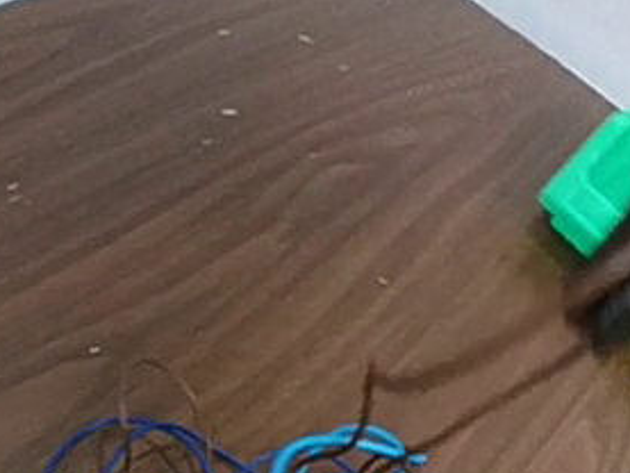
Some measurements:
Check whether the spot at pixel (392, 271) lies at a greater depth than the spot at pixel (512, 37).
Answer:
No
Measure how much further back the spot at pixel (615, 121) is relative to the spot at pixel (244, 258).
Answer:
6.5 centimetres
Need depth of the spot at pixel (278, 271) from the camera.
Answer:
36.4 centimetres
